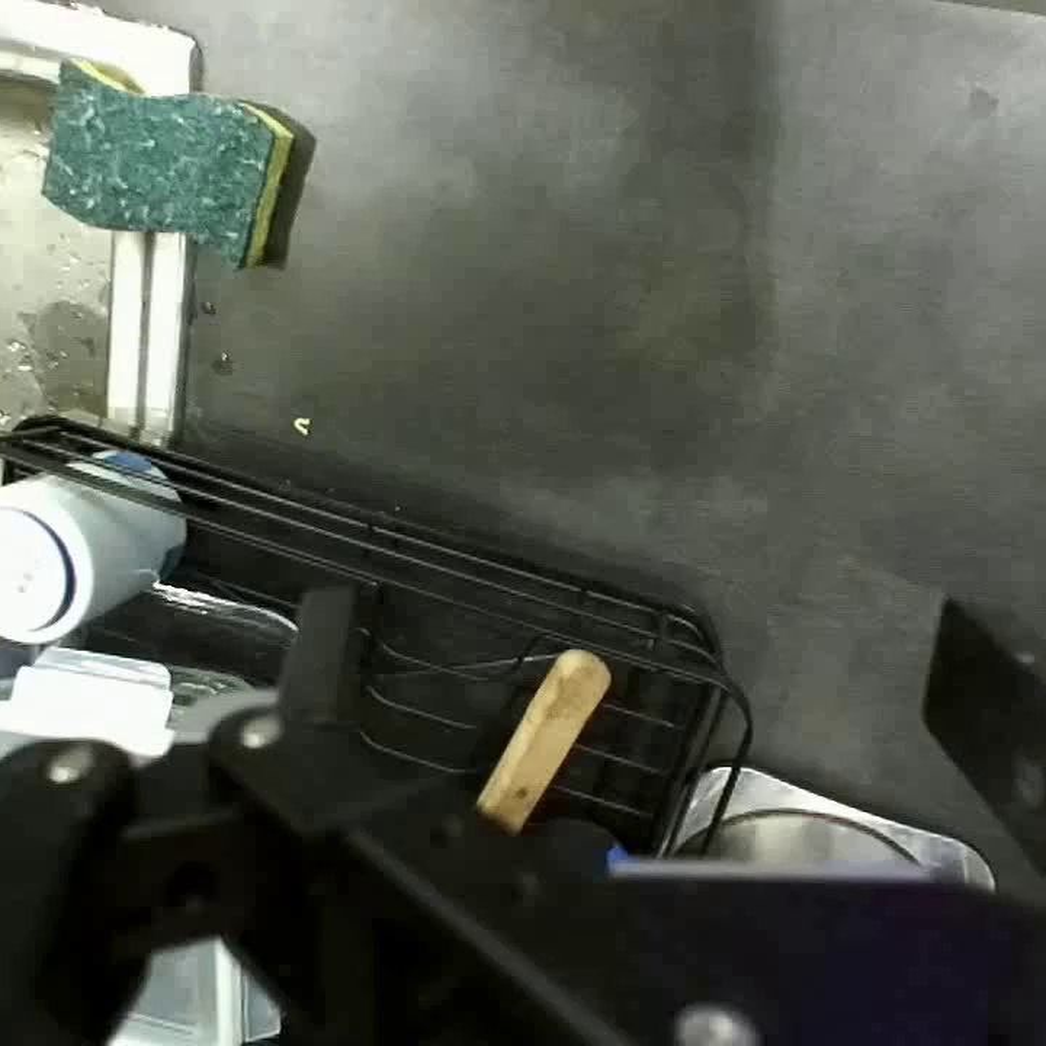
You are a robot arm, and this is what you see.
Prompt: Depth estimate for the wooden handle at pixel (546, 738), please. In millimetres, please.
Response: 504

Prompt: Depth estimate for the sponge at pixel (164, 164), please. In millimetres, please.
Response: 504

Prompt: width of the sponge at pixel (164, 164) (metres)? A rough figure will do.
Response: 0.07

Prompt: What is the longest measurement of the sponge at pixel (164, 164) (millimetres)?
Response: 120

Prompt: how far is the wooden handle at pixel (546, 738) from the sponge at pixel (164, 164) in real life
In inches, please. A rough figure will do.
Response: 13

